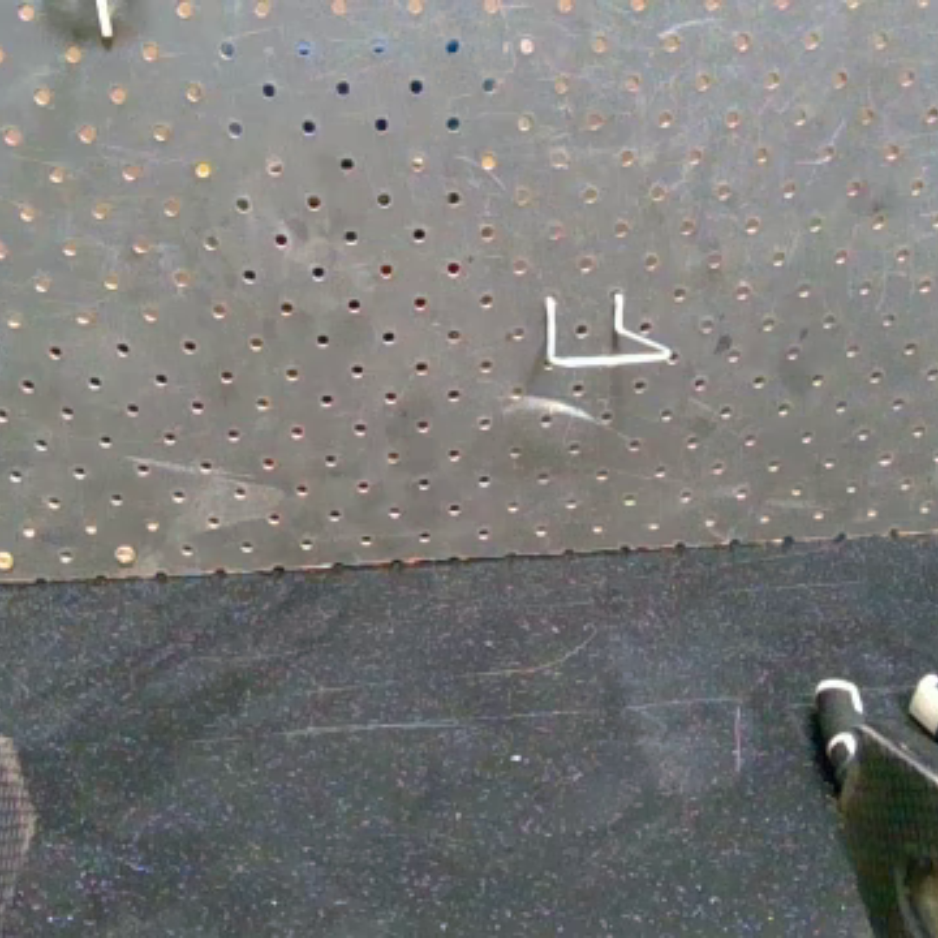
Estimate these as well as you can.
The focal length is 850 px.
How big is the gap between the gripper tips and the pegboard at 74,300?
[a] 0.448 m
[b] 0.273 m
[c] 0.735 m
b
